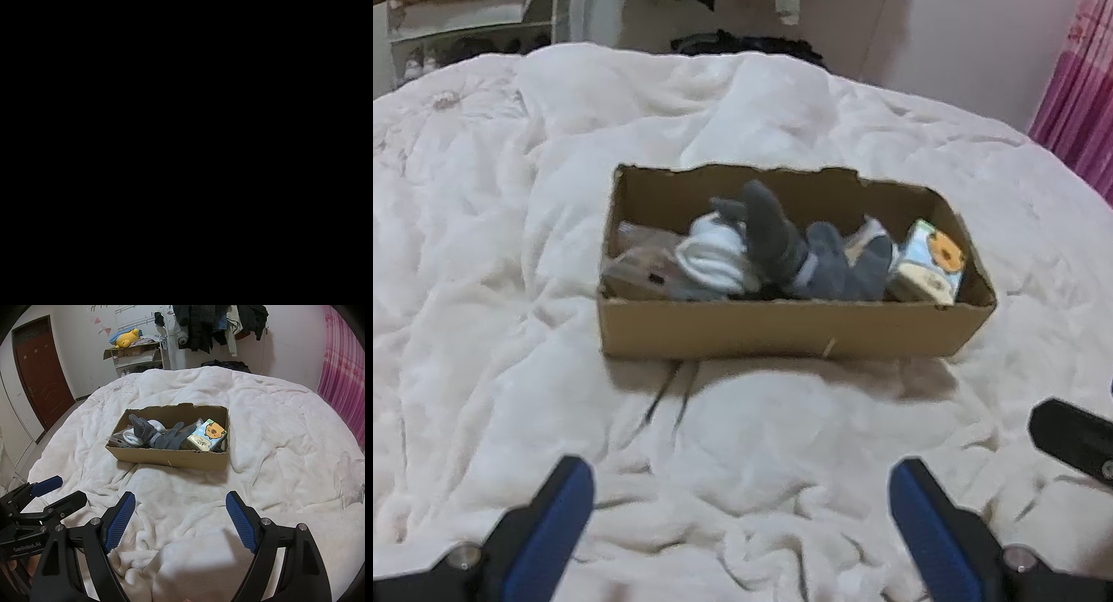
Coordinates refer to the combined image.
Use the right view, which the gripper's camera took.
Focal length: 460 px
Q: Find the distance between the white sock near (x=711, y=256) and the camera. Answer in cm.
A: I'd say 25.6cm.
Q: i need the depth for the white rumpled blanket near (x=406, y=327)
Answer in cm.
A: Estimated at 30.6cm.
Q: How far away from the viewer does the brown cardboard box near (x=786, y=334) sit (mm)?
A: Close to 275mm.
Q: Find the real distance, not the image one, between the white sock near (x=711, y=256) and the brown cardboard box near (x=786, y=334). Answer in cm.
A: Best guess: 6.6cm.
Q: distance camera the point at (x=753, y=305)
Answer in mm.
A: Somewhere near 248mm.
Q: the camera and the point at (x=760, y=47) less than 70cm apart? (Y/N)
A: N.
